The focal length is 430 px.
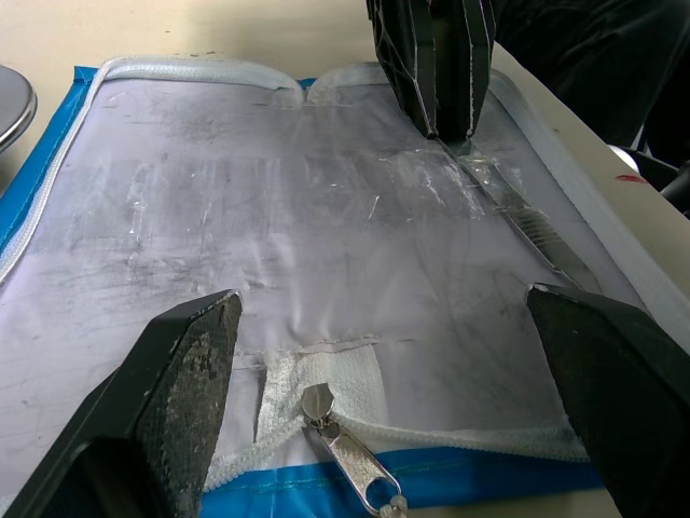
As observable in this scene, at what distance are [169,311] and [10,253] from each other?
0.216 feet

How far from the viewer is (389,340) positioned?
0.097 meters

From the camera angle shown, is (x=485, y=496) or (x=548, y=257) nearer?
(x=485, y=496)

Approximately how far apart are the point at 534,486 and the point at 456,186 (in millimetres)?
86

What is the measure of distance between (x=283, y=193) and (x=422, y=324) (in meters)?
0.059

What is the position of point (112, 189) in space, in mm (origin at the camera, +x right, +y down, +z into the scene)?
(-71, -21, 129)

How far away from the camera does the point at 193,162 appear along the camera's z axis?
139mm

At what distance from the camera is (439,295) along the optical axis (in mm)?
106

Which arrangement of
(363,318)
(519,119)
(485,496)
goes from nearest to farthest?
1. (485,496)
2. (363,318)
3. (519,119)

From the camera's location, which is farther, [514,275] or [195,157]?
[195,157]

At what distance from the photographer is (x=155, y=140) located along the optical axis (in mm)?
147

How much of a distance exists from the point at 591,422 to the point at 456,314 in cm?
3.6

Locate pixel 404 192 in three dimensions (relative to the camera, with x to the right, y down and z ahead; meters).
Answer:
(0.018, -0.020, 0.131)

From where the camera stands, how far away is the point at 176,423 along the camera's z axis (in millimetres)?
62

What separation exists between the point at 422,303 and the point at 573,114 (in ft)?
0.423

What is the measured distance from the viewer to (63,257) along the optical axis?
0.362 ft

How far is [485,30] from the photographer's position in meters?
0.137

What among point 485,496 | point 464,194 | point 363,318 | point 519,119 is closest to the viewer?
point 485,496

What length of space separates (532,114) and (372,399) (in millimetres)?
131

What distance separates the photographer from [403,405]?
87mm

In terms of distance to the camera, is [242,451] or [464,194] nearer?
[242,451]

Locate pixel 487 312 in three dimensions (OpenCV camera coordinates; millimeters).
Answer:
(34, 13, 102)

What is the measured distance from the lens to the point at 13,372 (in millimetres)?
89
